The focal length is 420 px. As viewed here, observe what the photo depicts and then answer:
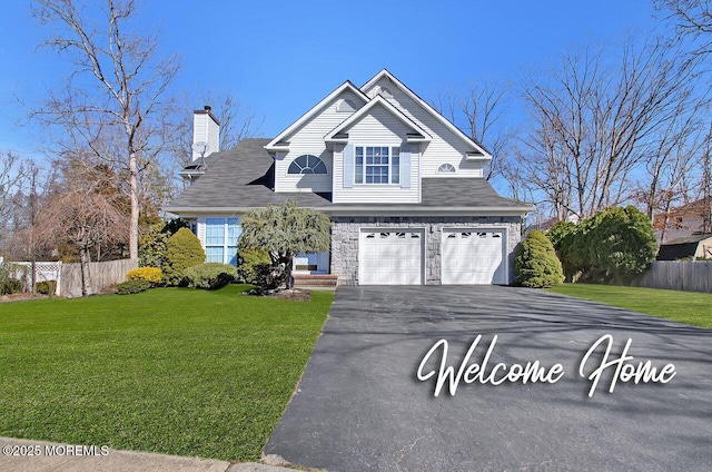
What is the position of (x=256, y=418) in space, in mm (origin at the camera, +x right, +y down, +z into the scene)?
(-796, 1455, 3379)

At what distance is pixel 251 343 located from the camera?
6000 mm

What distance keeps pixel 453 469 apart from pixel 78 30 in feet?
65.9

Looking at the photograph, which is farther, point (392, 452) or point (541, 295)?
point (541, 295)

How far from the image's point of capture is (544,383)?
448 centimetres

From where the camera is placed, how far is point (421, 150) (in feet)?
52.4

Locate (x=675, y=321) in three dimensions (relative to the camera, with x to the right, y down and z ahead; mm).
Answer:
(6181, 1645, 8164)

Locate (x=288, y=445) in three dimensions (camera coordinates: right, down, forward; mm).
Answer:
(-474, 1476, 2975)

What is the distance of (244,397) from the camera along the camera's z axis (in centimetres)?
381

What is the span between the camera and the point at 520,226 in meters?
15.8

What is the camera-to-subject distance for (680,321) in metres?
8.16

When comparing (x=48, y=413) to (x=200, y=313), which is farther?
(x=200, y=313)

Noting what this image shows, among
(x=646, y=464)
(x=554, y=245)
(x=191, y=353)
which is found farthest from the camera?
(x=554, y=245)

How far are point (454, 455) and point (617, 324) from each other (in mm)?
6401

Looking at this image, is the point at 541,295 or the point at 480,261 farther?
the point at 480,261

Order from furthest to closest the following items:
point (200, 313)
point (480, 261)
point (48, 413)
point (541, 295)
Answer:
point (480, 261) → point (541, 295) → point (200, 313) → point (48, 413)

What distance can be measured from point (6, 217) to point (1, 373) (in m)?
30.1

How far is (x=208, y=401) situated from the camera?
371 cm

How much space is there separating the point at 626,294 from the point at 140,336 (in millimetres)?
13896

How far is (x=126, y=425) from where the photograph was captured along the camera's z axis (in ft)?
10.5

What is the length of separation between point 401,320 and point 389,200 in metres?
8.12

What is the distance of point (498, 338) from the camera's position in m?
6.50

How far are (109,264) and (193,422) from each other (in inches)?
542
